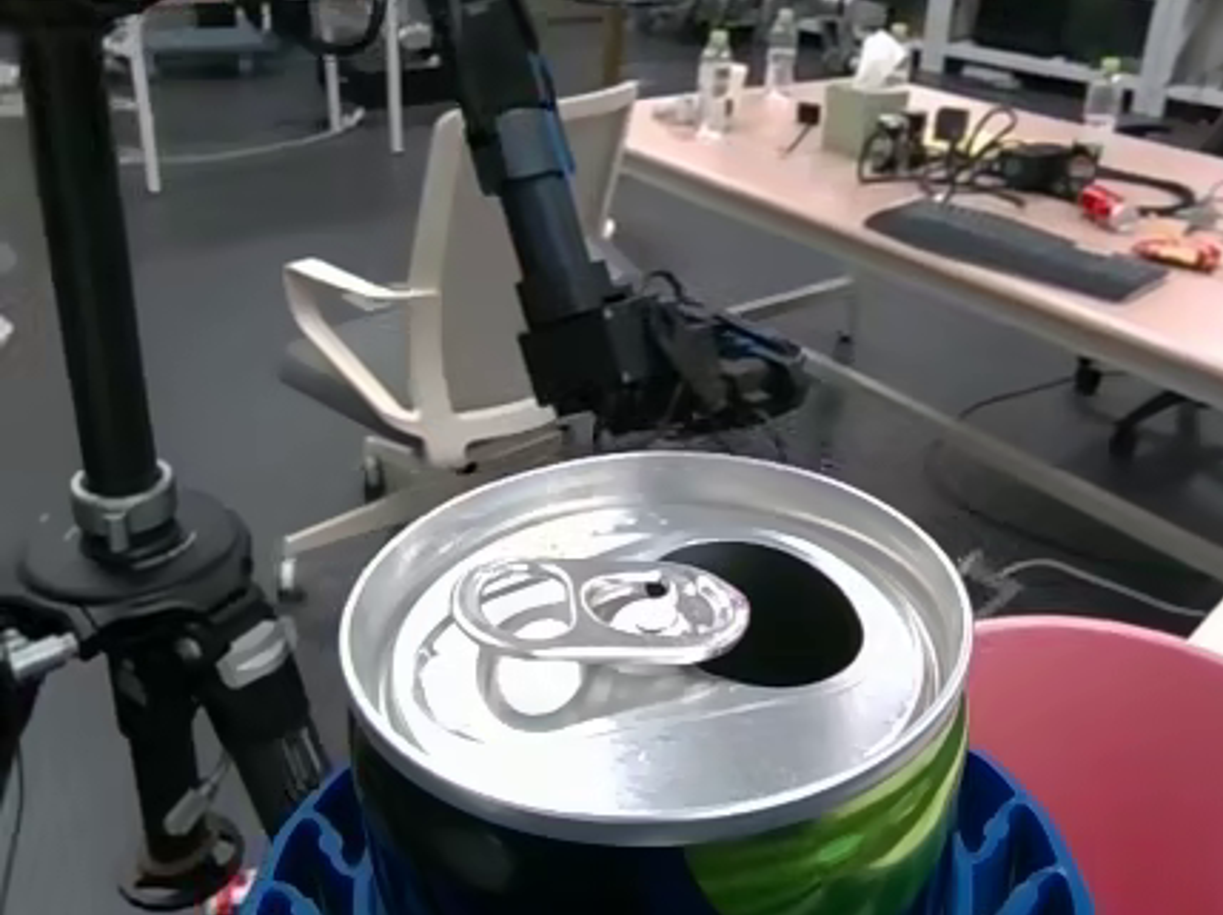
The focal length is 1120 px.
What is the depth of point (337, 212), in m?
4.17
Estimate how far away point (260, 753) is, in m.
0.53
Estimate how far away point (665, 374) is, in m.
0.50
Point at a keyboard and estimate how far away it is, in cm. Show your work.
Position in the image: (947, 229)
Edges: (880, 211), (1152, 285)
Span in the image = √((1152 - 880)² + (285 - 211)²) = 282 px
True span ≈ 43.1 cm
Distance from the camera = focal length · true span / span in the image = 1120 · 43.1 / 282 = 171.2 cm
